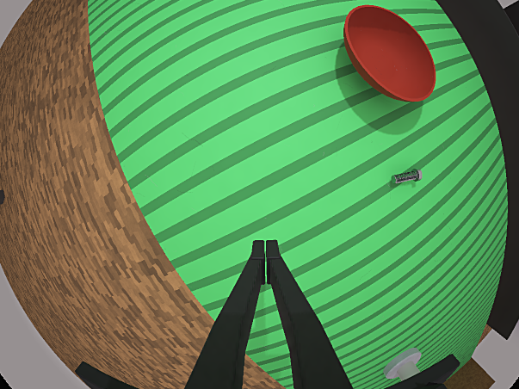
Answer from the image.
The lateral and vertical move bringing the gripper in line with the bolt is 162 millimeters right and 53 millimeters up.
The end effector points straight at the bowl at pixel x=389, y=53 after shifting 158 millimeters right and 208 millimeters up.
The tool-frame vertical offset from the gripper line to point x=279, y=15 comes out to 245 millimeters up.
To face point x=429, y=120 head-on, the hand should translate 220 millimeters right and 128 millimeters up.
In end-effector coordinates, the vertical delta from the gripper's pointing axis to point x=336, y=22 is 243 millimeters up.
